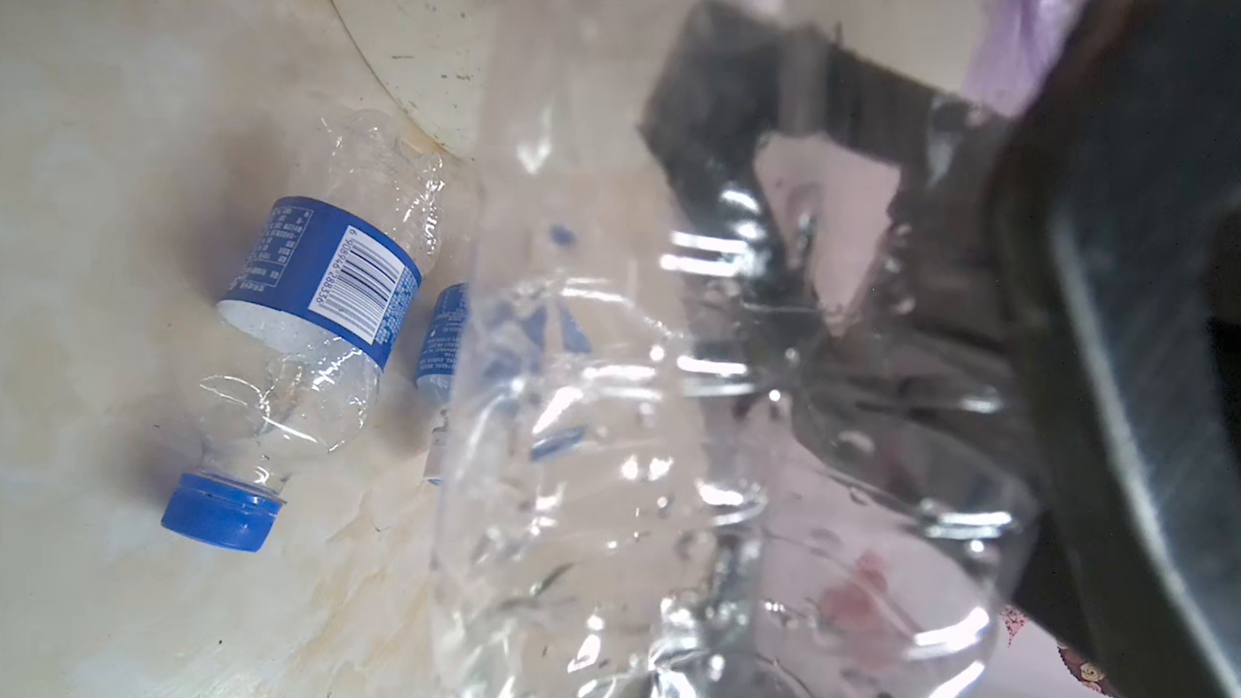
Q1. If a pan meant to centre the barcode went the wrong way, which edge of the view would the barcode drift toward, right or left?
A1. left

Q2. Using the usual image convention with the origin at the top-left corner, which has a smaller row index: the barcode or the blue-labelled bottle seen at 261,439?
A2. the barcode

